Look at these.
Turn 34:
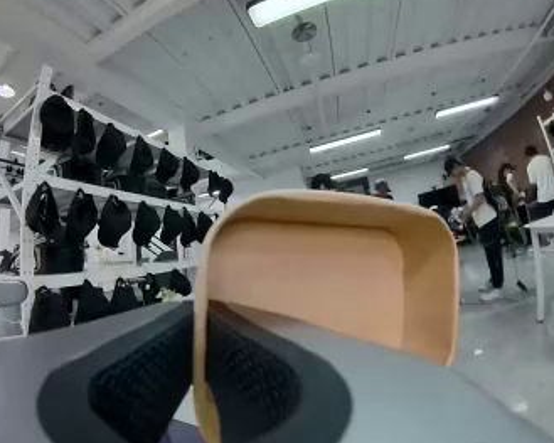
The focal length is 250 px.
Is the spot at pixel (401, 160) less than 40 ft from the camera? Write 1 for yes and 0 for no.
1
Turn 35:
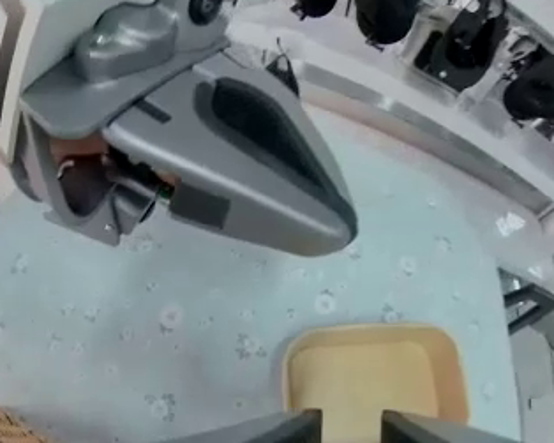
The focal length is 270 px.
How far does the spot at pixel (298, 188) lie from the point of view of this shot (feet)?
0.4
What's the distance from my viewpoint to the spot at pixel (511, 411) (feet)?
0.6
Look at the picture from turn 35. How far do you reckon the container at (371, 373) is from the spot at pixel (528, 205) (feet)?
5.7
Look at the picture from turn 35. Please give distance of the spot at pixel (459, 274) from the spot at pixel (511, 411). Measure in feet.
0.6
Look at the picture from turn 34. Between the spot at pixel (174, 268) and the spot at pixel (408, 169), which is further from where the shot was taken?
spot at pixel (408, 169)
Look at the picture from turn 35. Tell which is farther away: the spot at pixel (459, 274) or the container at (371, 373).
spot at pixel (459, 274)
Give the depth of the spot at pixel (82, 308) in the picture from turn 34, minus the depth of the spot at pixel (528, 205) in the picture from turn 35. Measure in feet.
-1.2
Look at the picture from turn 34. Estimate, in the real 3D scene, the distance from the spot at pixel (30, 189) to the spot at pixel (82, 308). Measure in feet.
1.7
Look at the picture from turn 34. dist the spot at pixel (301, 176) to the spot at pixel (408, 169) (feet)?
7.6
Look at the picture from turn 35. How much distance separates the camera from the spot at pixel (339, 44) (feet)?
2.3
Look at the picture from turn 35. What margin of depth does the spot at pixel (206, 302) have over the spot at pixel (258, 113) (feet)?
0.4
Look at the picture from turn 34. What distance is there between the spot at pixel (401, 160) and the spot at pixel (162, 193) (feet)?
16.3
